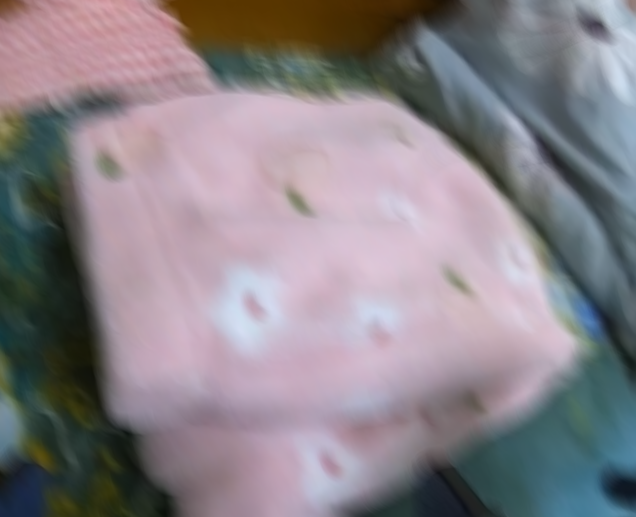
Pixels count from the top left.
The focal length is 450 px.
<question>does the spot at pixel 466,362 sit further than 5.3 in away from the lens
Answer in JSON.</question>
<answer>{"answer": true}</answer>
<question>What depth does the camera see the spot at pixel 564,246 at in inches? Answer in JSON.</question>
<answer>{"answer_in": 17.2}</answer>
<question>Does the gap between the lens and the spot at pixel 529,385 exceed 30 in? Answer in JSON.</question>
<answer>{"answer": false}</answer>
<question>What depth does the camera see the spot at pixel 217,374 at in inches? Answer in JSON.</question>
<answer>{"answer_in": 5.8}</answer>
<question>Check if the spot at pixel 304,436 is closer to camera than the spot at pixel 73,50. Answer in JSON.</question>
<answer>{"answer": true}</answer>
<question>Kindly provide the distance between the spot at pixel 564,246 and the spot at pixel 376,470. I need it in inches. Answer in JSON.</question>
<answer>{"answer_in": 14.3}</answer>
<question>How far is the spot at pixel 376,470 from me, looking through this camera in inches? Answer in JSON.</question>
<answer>{"answer_in": 7.7}</answer>
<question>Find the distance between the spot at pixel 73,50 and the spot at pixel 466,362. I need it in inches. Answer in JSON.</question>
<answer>{"answer_in": 14.9}</answer>
